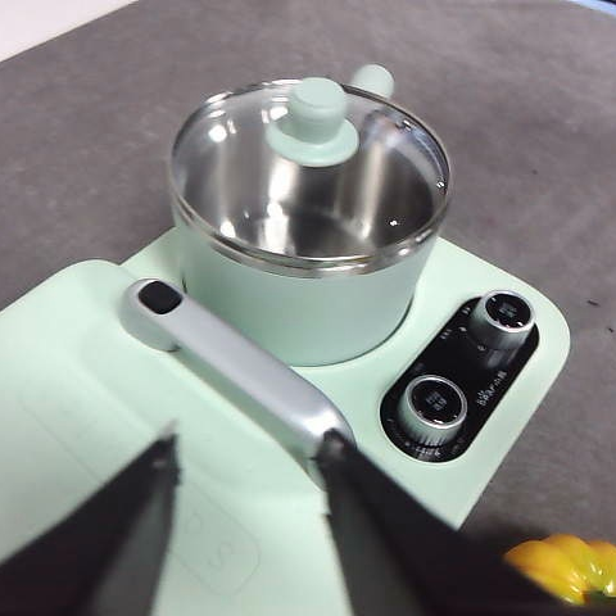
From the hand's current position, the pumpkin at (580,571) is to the right.
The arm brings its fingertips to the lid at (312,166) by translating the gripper 3 centimeters right, 3 centimeters up and 21 centimeters forward.
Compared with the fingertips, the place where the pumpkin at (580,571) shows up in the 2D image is lower.
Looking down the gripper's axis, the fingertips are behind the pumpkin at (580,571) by 12 centimeters.
